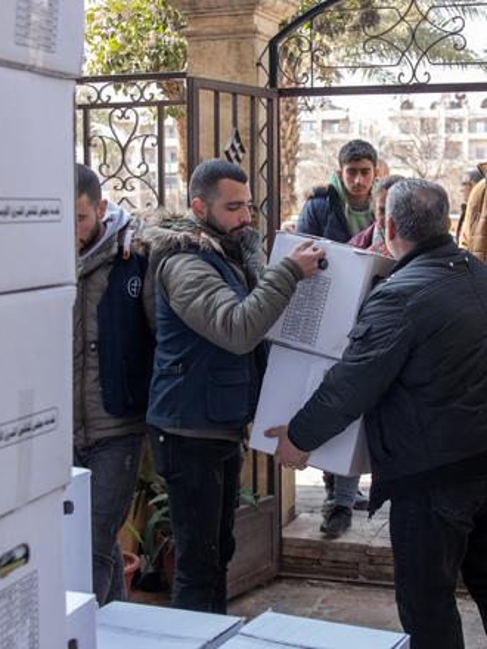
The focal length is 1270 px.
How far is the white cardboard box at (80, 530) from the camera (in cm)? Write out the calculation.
Opposite edges: (76, 467), (79, 592)
Actual size ≈ 28.2 cm
Size in pixels = √((79 − 76)² + (592 − 467)²) = 125 px
Distance = focal length × actual size ÷ size in pixels = 1270 × 28.2 ÷ 125 = 286.5 cm
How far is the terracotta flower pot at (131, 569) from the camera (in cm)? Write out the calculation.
Opposite edges: (128, 551), (130, 592)
Actual size ≈ 17.8 cm
Size in pixels = √((130 − 128)² + (592 − 551)²) = 41 px
Distance = focal length × actual size ÷ size in pixels = 1270 × 17.8 ÷ 41 = 551.4 cm
